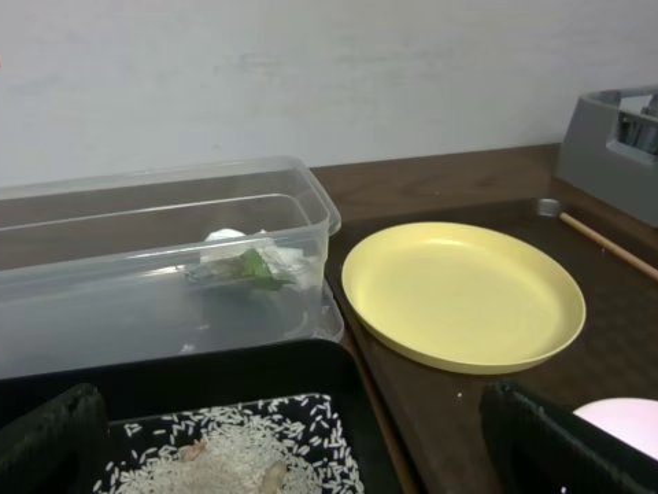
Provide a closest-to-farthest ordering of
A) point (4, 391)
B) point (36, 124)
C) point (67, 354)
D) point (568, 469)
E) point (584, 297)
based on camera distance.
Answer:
1. point (568, 469)
2. point (4, 391)
3. point (67, 354)
4. point (584, 297)
5. point (36, 124)

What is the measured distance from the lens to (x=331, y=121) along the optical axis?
58.9cm

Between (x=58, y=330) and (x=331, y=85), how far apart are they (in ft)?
1.42

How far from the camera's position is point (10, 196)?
32.5 cm

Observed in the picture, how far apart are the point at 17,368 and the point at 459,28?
59.2 centimetres

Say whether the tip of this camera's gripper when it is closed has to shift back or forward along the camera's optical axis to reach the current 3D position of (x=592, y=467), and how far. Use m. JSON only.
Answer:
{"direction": "back", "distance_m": 0.031}

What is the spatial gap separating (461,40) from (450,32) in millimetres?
19

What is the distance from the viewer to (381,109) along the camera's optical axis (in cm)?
59.9

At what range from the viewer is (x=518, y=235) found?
46.3 cm

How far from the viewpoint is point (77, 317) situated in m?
0.26

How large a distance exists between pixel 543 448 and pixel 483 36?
0.62m

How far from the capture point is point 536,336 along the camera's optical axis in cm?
33.8

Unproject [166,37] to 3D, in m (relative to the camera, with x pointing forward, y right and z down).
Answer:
(0.490, -0.185, -0.238)

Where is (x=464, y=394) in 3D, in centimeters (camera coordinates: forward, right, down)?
(29.5, 8.6, 9.5)

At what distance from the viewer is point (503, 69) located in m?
0.62

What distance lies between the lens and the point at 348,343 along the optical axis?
32.8cm

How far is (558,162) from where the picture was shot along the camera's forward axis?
1.946 feet

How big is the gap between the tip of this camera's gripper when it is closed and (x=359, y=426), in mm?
179

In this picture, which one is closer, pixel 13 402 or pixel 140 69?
pixel 13 402

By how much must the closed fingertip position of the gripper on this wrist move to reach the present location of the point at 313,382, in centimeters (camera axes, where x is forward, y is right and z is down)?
(19.2, -0.2, 5.3)

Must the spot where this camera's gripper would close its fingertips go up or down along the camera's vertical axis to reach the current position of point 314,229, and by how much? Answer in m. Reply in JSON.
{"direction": "up", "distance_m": 0.044}

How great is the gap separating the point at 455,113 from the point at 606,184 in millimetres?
206

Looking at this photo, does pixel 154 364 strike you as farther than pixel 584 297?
No

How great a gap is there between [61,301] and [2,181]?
0.38 meters

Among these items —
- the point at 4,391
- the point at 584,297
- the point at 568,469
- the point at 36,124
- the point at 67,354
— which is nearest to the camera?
the point at 568,469

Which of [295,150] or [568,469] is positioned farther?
[295,150]

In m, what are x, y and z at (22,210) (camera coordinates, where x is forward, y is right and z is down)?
(0.330, -0.242, -0.029)
